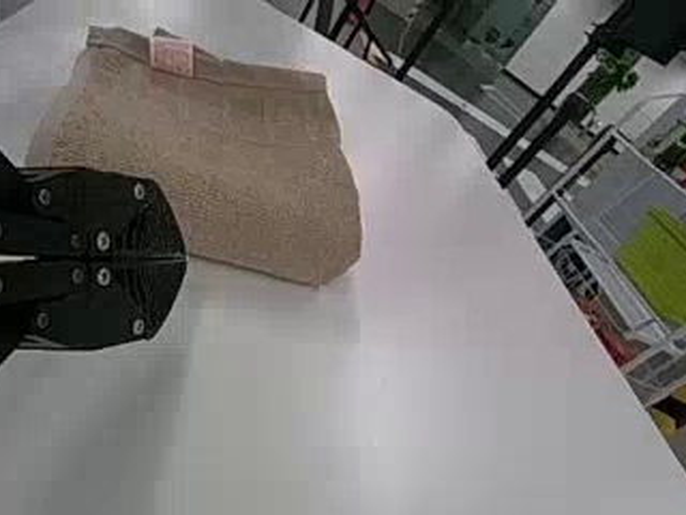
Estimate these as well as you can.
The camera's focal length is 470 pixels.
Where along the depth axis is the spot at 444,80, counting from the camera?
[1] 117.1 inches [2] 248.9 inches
[2]
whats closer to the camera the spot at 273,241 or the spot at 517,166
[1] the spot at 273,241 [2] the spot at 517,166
[1]
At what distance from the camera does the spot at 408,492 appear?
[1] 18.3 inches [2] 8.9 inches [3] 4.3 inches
[2]
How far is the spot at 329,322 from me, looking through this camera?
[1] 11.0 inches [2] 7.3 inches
[1]
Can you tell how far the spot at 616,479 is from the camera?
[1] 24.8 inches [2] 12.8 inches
[2]
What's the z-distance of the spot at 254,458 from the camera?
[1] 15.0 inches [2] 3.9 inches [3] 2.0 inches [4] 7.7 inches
[4]
